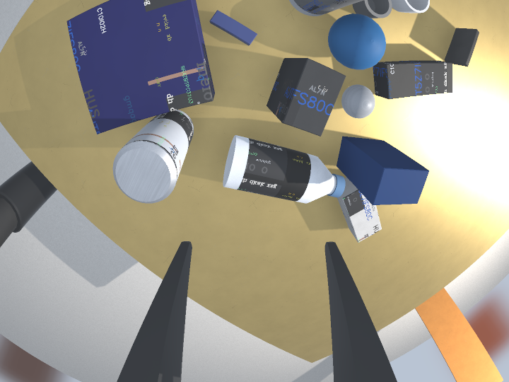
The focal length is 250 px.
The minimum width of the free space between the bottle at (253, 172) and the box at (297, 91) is 0.04 meters.
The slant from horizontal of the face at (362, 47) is 24 degrees.
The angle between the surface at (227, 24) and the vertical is 90 degrees.
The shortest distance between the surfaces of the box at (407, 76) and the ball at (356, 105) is 0.02 meters.
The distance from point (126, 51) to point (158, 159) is 0.12 meters.
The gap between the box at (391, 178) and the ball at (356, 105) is 0.03 meters.
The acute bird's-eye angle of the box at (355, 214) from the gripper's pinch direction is 62 degrees.
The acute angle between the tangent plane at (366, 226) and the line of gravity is 90 degrees.
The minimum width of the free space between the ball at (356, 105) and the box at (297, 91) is 0.04 meters.
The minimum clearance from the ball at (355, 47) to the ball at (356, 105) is 0.02 meters.
